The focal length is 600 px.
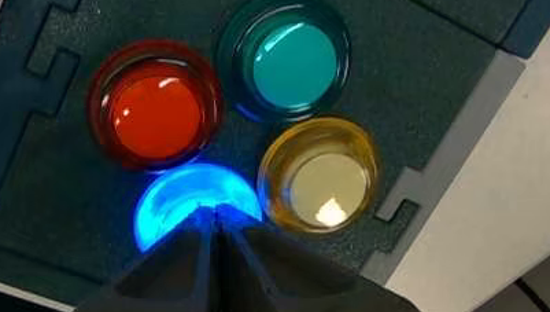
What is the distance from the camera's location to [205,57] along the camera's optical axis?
5.66 inches

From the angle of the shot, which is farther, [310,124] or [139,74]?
[310,124]

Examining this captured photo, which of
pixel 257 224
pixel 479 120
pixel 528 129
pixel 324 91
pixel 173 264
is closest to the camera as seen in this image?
pixel 173 264

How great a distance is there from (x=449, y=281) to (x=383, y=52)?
0.164 meters

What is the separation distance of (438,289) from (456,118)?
141 mm

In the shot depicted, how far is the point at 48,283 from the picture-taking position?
6.11 inches

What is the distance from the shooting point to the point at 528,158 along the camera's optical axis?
10.73 inches

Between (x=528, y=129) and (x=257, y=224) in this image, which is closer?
(x=257, y=224)

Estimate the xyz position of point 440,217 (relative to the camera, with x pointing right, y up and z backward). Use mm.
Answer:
(70, -26, -273)

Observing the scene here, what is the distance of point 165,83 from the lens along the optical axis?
5.38 inches

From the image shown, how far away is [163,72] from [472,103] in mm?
85

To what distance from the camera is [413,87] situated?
0.163 m

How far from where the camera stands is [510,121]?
262 millimetres

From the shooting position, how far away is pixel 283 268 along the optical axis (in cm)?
10.4

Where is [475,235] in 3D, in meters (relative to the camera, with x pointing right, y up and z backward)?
(0.086, -0.035, -0.283)

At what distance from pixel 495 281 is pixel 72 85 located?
9.08 inches

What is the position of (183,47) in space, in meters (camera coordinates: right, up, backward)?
(-0.022, 0.026, -0.140)

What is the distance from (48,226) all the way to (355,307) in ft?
0.301

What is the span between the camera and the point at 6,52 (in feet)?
0.426

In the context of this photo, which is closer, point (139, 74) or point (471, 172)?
point (139, 74)

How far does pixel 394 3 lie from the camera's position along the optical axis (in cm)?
15.3

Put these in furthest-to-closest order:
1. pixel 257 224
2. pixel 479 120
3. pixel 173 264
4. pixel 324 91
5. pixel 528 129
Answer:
pixel 528 129, pixel 479 120, pixel 324 91, pixel 257 224, pixel 173 264

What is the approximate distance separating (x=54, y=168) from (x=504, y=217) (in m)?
0.209
